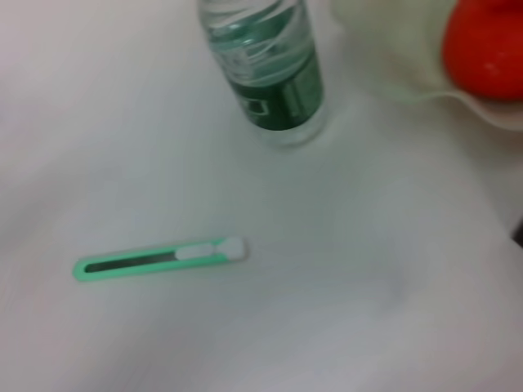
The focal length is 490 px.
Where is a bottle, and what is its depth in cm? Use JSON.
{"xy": [270, 65], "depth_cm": 27.4}
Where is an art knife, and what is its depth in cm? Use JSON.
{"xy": [159, 259], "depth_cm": 34.4}
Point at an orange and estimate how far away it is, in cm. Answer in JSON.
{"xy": [487, 40], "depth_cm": 30.2}
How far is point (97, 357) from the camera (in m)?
0.34
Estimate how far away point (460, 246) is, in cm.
30.8
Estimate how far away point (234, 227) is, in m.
0.35
